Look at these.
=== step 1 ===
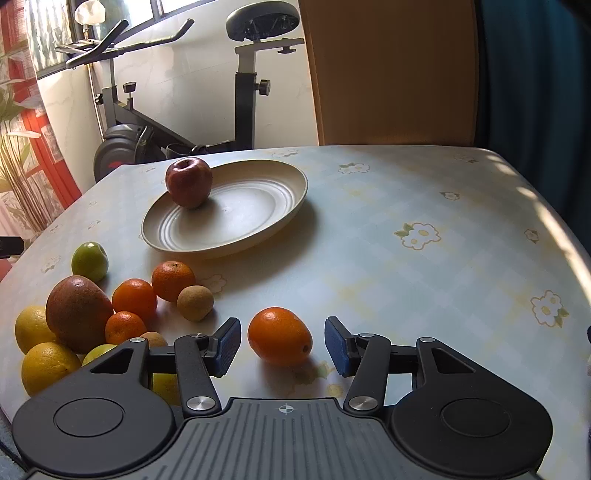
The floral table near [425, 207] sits 11 in from the camera.
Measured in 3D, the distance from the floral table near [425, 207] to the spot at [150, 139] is 38 in.
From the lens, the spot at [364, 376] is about 3 in away.
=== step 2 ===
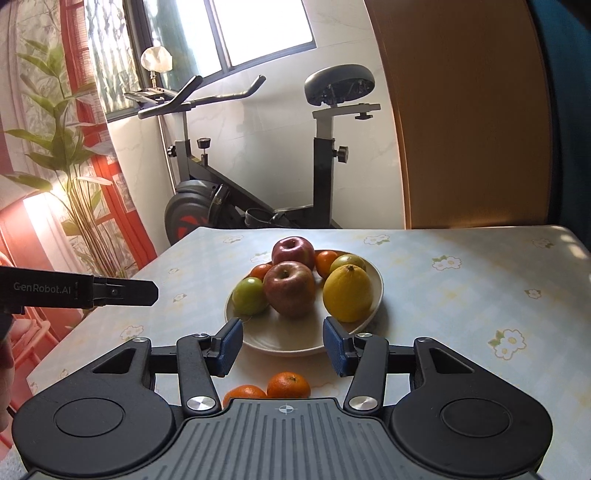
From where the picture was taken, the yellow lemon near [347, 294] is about 11 in away.
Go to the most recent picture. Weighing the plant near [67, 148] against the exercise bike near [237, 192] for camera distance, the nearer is the plant.
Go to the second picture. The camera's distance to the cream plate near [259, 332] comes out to 13 in.
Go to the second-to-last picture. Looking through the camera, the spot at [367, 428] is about 2 in away.
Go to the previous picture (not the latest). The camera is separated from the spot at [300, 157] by 16 in.
